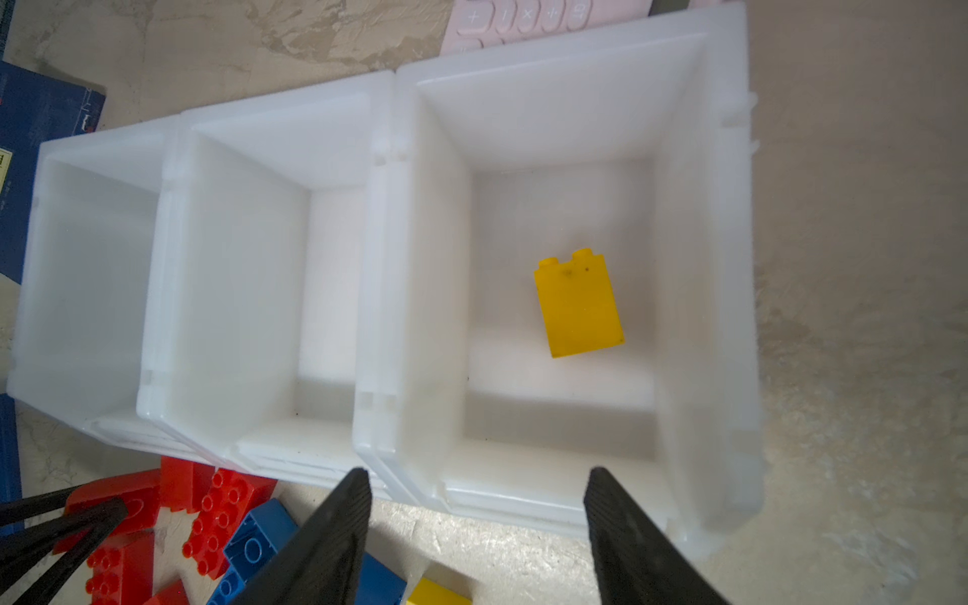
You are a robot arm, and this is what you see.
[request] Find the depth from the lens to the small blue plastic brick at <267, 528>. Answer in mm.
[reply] 206 mm
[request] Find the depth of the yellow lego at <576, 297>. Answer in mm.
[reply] 153 mm
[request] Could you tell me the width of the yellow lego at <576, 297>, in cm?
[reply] 3.1 cm
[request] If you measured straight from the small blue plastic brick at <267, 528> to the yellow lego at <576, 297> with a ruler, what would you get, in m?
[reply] 0.223 m
